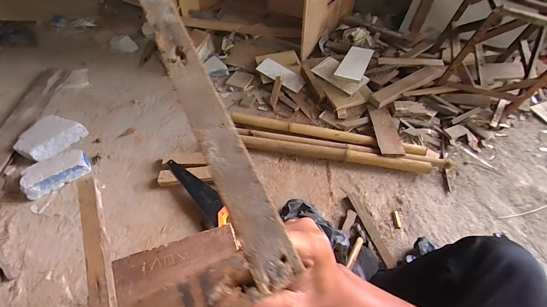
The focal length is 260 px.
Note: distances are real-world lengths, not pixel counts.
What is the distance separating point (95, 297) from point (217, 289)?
15.67 inches

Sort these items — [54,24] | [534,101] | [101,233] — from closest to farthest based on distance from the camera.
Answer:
1. [101,233]
2. [534,101]
3. [54,24]

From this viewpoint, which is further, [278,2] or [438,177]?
[278,2]

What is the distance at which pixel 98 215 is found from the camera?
48.8cm

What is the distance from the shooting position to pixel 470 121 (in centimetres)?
112.9

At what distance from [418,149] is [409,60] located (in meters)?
0.424

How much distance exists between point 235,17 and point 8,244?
175.1cm

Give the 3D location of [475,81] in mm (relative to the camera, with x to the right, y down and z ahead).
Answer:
(941, -337, 1208)

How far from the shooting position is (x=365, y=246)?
84.1cm

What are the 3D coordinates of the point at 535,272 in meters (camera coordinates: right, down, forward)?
(0.398, 0.181, 0.395)

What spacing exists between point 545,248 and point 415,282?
2.487ft

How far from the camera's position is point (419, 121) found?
1144 millimetres

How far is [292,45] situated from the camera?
1.460 metres

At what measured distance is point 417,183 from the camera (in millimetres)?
1020

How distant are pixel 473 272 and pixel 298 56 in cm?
128.5

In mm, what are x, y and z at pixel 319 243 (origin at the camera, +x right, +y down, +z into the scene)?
(37, 72, 209)

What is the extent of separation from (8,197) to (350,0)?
2.006m

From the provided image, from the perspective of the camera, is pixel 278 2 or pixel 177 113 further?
pixel 278 2

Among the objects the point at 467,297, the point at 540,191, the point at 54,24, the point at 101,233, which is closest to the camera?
the point at 467,297

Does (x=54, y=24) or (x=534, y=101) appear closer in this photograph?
(x=534, y=101)

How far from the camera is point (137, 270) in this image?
584 millimetres

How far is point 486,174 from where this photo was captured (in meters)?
1.020

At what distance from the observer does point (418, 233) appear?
0.896m
